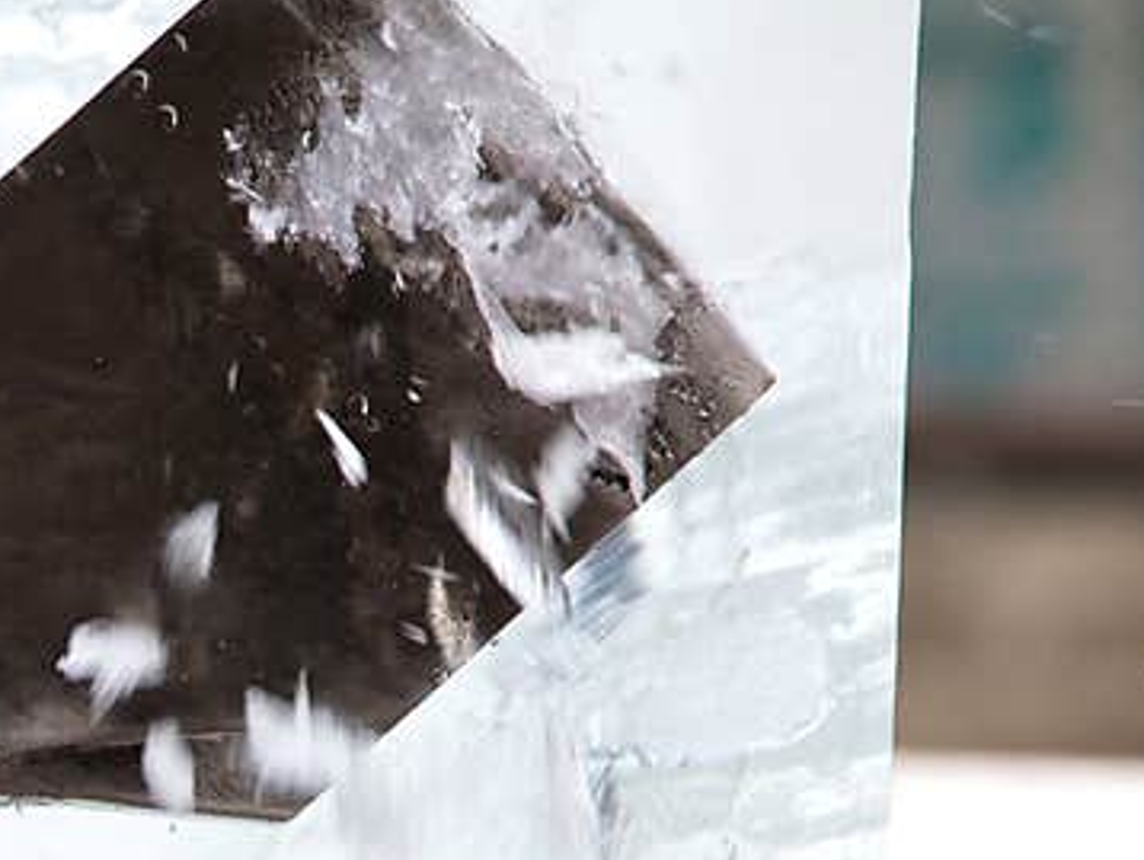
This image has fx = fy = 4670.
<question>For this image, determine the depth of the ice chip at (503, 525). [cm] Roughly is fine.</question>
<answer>about 45 centimeters</answer>
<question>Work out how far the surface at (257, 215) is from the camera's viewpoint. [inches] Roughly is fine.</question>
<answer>about 17 inches</answer>
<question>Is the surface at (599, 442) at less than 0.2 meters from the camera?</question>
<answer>no</answer>
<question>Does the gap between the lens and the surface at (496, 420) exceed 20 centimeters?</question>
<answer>yes</answer>
